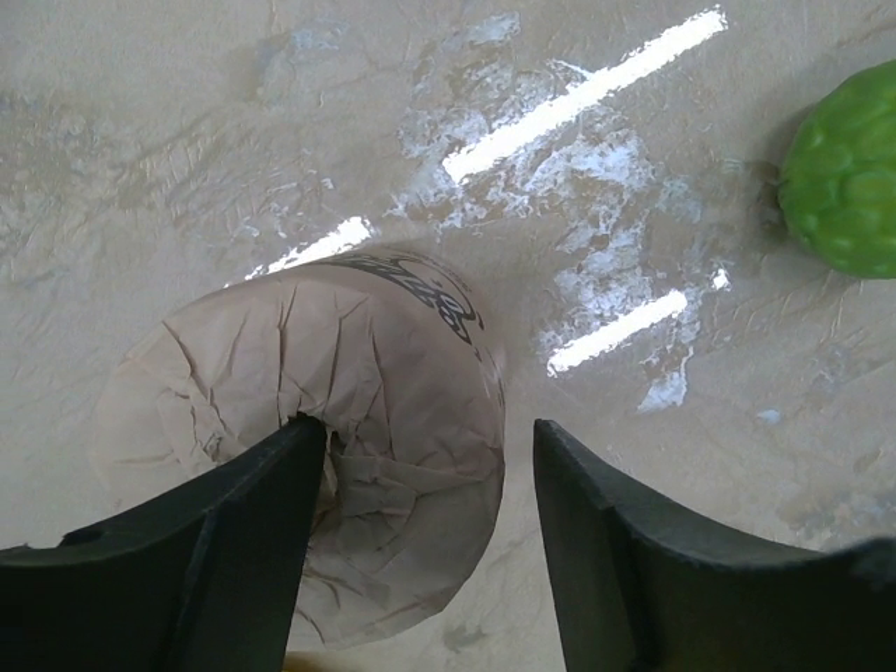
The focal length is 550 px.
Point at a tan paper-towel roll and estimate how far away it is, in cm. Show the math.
Location: (399, 420)
Opposite edges: (182, 308), (486, 546)
Span in the image = √((486 − 182)² + (546 − 308)²) = 386 px
Actual span ≈ 9.6 cm
Depth = focal length × actual span / span in the image = 550 × 9.6 / 386 = 13.7 cm
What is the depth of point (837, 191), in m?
0.178
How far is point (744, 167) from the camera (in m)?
0.222
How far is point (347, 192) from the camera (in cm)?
23.4
